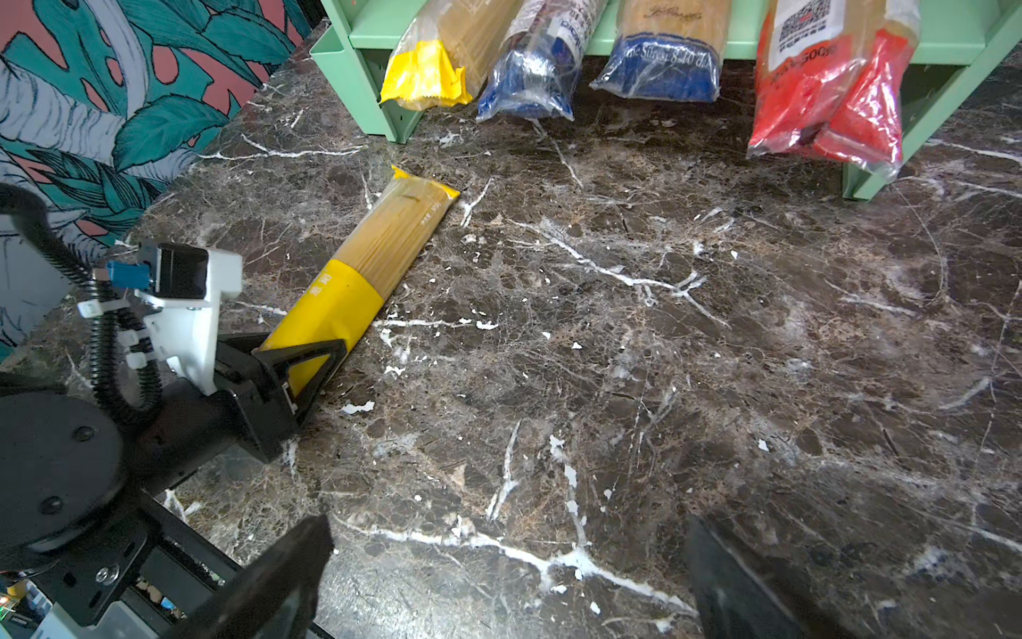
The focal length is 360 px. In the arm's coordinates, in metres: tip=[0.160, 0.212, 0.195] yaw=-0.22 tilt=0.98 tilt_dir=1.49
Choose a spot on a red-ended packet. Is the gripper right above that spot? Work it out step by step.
Red-ended packet: pixel (835, 47)
Going straight down, the gripper lands at: (557, 537)
Error right in the picture ~ 0.172 m
Error up in the picture ~ 0.207 m
Picture right, in the arm's axes = (cos(yaw), sin(yaw)) = (cos(-0.22), sin(-0.22)) = (0.976, -0.218)
Picture up, in the arm's axes = (-sin(yaw), cos(yaw)) = (0.218, 0.976)
Move = error right * picture right + error up * picture up = 0.172 * (0.976, -0.218) + 0.207 * (0.218, 0.976) = (0.213, 0.165) m
Target = tip + move = (0.160, 0.212) + (0.213, 0.165) = (0.373, 0.377) m
Distance to move = sqrt(0.213**2 + 0.165**2) = 0.269 m
Lined up (within 0.02 m)? 0.269 >= 0.02, so no
